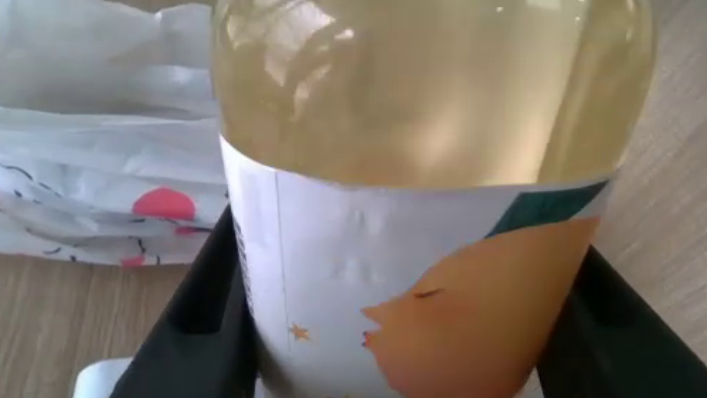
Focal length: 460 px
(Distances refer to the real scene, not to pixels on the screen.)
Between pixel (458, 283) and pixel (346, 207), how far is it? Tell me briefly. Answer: Straight line: 0.8in.
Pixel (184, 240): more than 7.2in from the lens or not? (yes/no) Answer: Yes.
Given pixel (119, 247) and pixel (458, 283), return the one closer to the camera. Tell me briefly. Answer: The nearer one is pixel (458, 283).
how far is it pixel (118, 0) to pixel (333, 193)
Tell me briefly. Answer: It comes to 17.0in.
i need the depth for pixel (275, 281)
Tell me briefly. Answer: It's roughly 2.9in from the lens.
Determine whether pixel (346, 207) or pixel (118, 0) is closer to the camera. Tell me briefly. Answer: Pixel (346, 207).
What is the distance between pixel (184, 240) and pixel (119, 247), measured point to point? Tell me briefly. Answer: Estimated: 1.2in.
